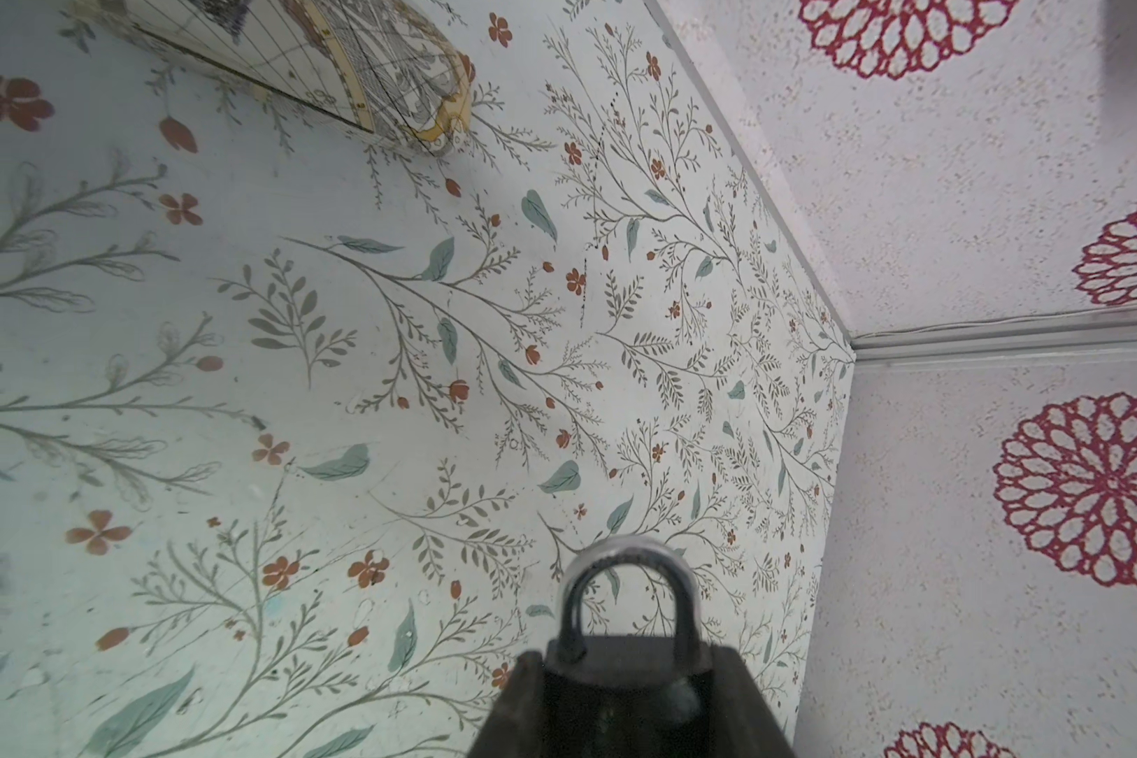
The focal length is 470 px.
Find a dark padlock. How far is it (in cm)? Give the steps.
Position in the image: (626, 688)
Edges: (545, 672), (711, 672)
Apparent size = 711 - 545 = 166 px
Actual size: about 3.0 cm
Distance = focal length * actual size / apparent size = 470 * 3.0 / 166 = 8.5 cm
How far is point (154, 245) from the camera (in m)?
0.18
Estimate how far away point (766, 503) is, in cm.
51.1
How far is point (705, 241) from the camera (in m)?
0.43
